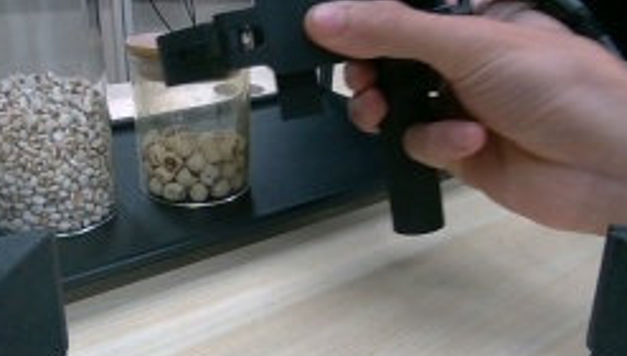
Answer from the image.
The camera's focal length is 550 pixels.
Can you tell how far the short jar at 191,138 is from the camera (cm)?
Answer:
Roughly 30.5 centimeters.
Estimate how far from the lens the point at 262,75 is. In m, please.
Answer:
0.698 meters, roughly.
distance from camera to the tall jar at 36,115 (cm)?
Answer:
Around 24.7 centimeters.
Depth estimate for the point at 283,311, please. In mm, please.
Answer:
Looks like 243 millimeters.
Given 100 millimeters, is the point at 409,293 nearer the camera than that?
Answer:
No.
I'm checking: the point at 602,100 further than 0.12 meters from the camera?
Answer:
Yes.
